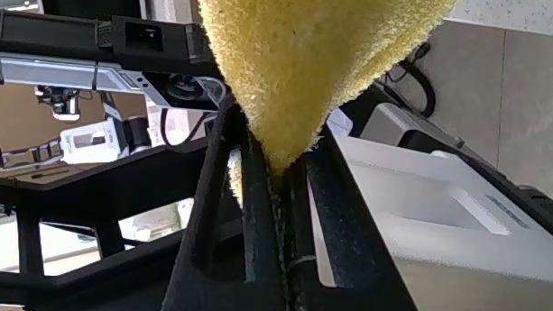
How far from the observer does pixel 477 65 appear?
1.816 meters

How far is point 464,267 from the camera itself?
34.4 centimetres

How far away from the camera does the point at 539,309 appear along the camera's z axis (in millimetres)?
396

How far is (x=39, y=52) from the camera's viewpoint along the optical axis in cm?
54.7

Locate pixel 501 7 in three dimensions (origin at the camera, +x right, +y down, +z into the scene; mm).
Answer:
(158, -106, 425)

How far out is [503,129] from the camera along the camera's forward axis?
1.762 metres

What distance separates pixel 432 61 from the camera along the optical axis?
2.004m

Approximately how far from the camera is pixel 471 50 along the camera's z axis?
1.830 m

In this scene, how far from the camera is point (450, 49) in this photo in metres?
1.912

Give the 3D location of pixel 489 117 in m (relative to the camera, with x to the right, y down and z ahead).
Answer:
(0.630, -0.117, 1.810)

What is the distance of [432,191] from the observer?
1.529 feet

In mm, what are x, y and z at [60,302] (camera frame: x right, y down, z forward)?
(-107, 72, 279)
